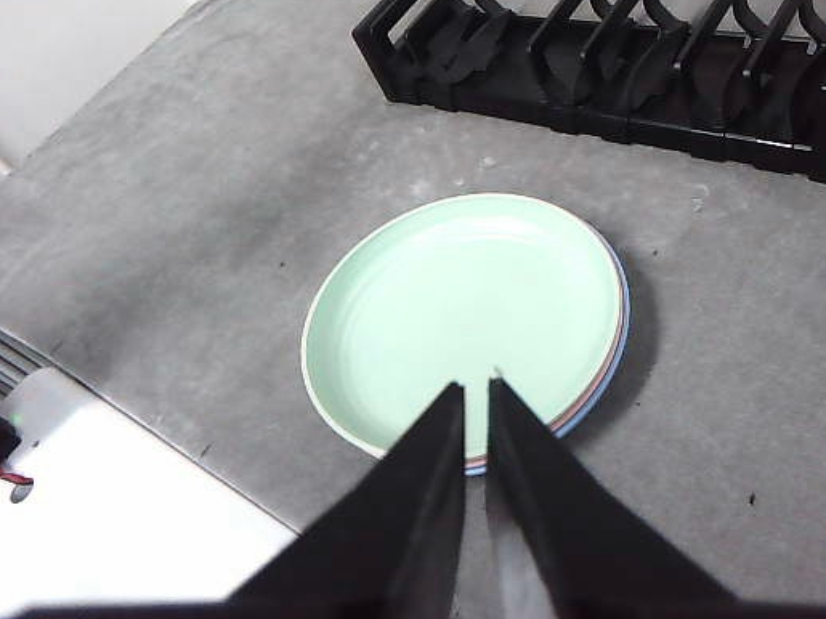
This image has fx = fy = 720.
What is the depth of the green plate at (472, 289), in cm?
44.3
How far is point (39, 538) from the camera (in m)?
0.492
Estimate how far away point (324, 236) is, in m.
0.593
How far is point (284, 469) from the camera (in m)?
0.462
